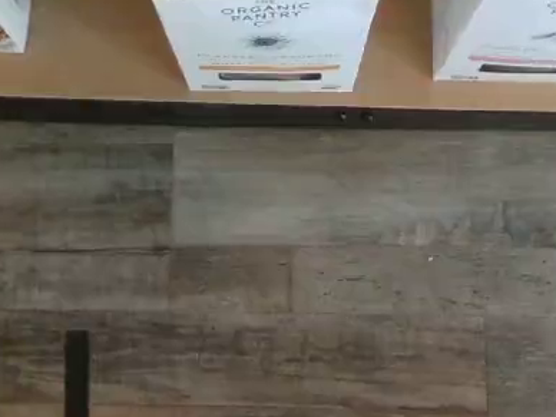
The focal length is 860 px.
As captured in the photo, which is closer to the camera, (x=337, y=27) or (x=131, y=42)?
(x=337, y=27)

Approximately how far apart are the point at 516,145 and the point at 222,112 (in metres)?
0.24

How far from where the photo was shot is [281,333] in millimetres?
674

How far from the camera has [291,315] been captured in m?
0.68

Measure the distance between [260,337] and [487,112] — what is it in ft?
0.80

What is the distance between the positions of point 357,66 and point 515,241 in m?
0.21

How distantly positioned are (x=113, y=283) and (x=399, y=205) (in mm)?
235

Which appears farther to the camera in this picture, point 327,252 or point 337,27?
point 327,252

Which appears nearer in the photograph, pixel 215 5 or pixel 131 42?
pixel 215 5

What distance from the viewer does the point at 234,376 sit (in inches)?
26.35

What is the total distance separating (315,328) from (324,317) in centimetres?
1.1

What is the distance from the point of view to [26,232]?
68.9 cm

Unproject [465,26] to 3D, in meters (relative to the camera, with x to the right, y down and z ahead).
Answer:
(0.110, -0.107, 0.513)

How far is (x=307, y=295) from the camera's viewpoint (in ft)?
2.23

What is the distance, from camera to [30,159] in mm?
698

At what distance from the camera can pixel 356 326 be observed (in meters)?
0.67

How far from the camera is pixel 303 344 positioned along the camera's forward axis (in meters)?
0.67

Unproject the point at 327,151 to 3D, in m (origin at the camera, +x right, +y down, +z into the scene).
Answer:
(0.040, -0.046, 0.697)

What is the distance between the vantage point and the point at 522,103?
630 millimetres

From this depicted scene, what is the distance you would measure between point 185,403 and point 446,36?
1.097 feet

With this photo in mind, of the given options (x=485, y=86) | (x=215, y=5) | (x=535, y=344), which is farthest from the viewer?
(x=535, y=344)

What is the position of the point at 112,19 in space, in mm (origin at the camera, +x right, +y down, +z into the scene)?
(-122, -139, 636)

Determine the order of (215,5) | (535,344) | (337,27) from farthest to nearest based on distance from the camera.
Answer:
(535,344), (337,27), (215,5)
